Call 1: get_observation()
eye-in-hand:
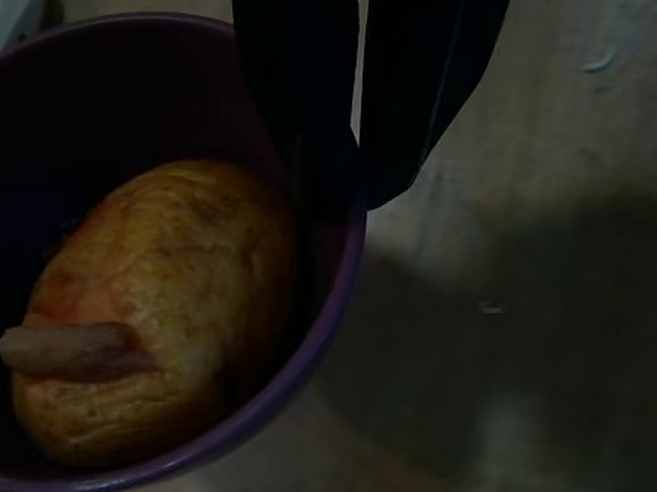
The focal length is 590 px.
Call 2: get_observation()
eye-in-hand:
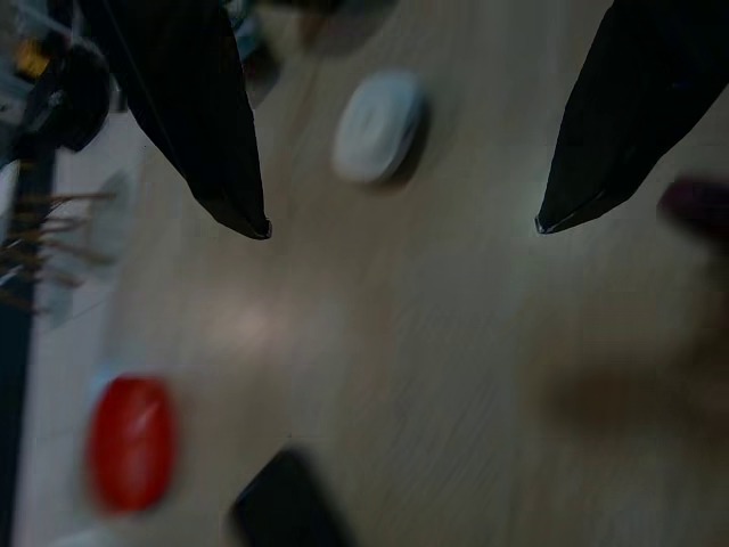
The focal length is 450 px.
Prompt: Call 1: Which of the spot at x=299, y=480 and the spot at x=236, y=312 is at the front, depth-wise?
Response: spot at x=236, y=312

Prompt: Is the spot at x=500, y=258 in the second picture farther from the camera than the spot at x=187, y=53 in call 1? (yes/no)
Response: yes

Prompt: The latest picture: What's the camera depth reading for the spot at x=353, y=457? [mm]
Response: 228

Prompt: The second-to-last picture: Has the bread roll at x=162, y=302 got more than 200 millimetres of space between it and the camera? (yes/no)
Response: no

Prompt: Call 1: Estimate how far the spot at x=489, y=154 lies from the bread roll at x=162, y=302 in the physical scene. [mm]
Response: 99

